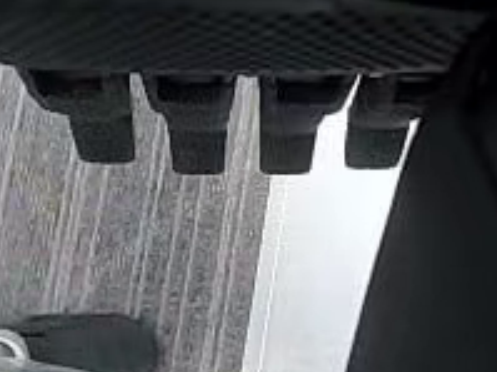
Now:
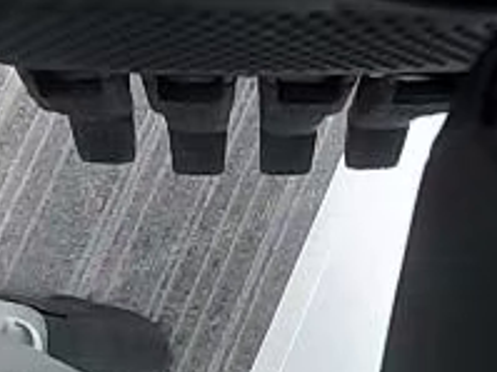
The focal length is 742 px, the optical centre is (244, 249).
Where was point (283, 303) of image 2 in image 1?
[259, 267]
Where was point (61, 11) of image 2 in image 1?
on the gripper
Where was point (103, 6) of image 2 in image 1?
on the gripper
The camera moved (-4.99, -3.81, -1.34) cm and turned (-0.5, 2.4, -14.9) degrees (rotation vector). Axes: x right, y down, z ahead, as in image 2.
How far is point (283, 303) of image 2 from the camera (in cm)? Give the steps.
In image 1: (259, 267)
Lens distortion: small
With the camera's turn undone = (259, 267) rotated by (0.5, -2.4, 14.9) degrees = (224, 260)
Disparity in x = 224 − 283 = -59 px
Pixels from centre = 224 − 244 = -20 px
Depth = (focal length × move right − pixels from centre × move ahead) ÷ disparity = (742 × (-4.99) − (-20) × (-1.34)) ÷ (-59) = (-3702.58 − 26.8) ÷ (-59) = -3729.38 ÷ (-59) = 63.2 cm
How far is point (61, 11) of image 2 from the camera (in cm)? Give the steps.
In image 1: it moves with the camera, so can't triangulate
Estimated depth ≈ 6.8 cm
